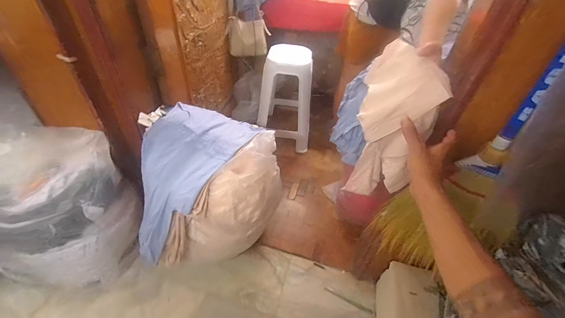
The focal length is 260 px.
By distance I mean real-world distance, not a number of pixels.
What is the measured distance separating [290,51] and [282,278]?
130.7cm

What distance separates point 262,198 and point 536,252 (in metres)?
0.787

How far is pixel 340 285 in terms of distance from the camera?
3.837 ft

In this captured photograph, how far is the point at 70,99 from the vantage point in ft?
2.866

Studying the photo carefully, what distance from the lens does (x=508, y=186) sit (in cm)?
59.8

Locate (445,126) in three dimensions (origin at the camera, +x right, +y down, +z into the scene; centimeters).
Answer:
(40.4, -8.1, 63.8)

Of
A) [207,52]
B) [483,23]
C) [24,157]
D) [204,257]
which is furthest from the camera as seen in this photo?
[207,52]

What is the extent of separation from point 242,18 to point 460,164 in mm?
1480

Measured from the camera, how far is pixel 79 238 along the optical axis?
3.050 ft

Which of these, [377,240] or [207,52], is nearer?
[377,240]

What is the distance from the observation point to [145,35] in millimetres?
906

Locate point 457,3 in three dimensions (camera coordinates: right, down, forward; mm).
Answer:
(480, -425, 704)

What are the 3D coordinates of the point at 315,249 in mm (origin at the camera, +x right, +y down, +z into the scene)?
(169, 461, 1319)

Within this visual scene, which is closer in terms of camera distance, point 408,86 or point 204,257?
point 408,86

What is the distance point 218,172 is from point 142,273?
2.059 feet

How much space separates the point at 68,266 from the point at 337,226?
1.172 meters

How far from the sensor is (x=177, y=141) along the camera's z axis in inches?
39.65

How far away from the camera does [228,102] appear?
1.898 m

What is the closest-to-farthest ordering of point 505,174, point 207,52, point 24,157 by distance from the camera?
point 505,174, point 24,157, point 207,52

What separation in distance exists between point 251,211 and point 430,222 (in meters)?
0.654

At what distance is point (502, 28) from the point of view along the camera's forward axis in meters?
0.484

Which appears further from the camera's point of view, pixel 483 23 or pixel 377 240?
pixel 377 240

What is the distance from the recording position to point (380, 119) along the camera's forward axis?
61.8 cm
